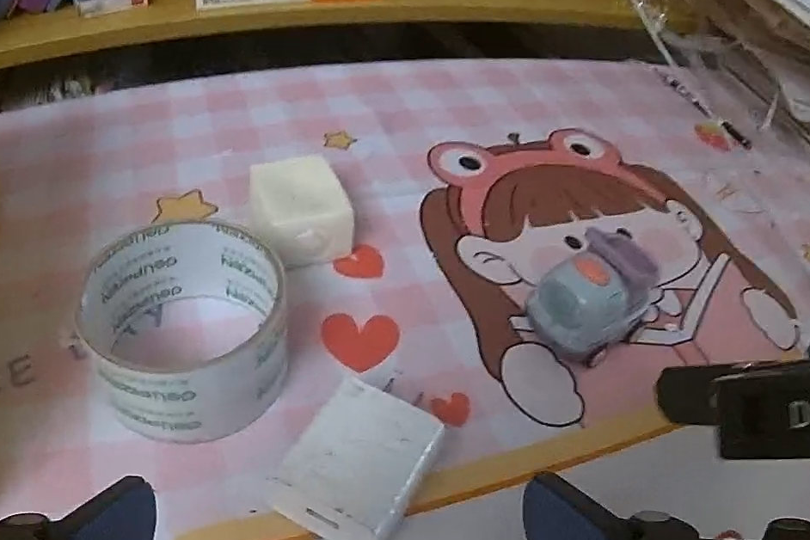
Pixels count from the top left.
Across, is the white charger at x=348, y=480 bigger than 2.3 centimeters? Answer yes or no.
Yes
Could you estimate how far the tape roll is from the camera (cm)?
27.2 centimeters
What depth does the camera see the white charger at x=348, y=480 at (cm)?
20.5 centimeters
